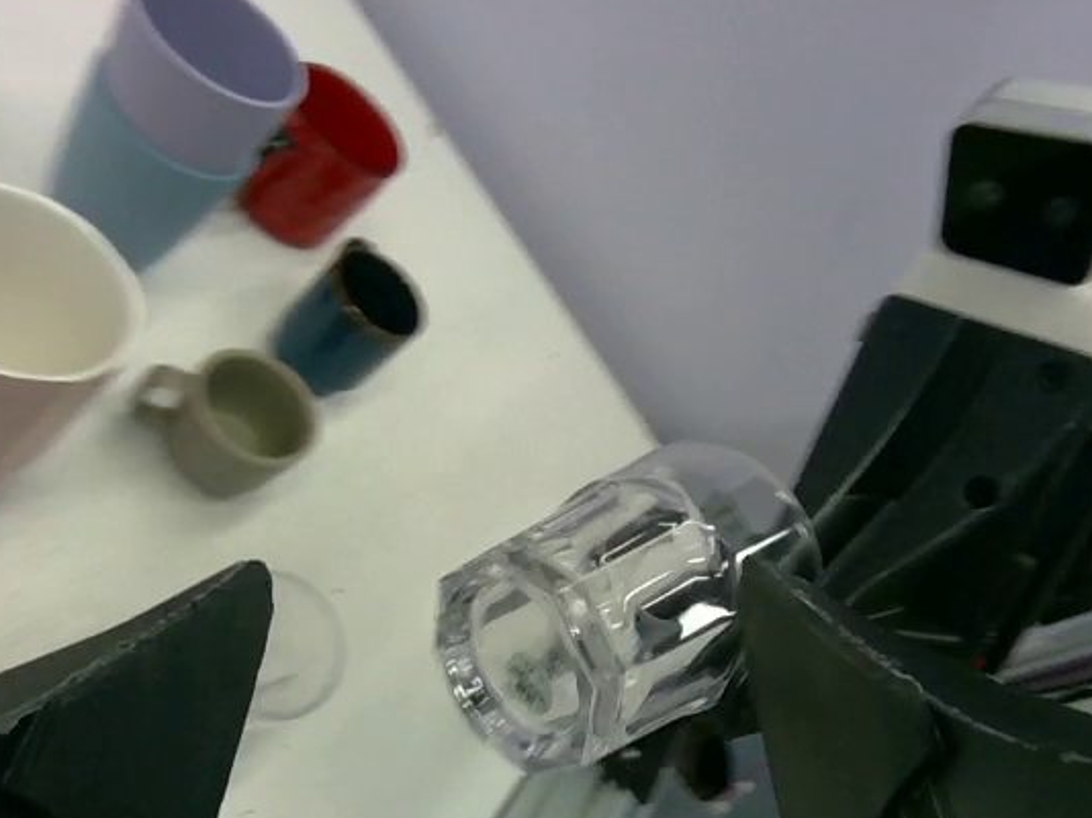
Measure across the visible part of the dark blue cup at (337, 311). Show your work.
Physical size: about 5.7 cm
Opposite edges: (311, 287), (386, 357)
Apparent size = sqrt((386 - 311)^2 + (357 - 287)^2) = 103 px
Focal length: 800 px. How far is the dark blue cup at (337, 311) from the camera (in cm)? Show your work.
Distance = focal length * physical size / apparent size = 800 * 5.7 / 103 = 44.3 cm
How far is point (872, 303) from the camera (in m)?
0.722
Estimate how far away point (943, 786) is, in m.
0.072
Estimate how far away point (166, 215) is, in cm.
38.2
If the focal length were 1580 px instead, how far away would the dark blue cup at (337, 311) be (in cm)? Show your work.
Distance = focal length * physical size / apparent size = 1580 * 5.7 / 103 = 87.4 cm
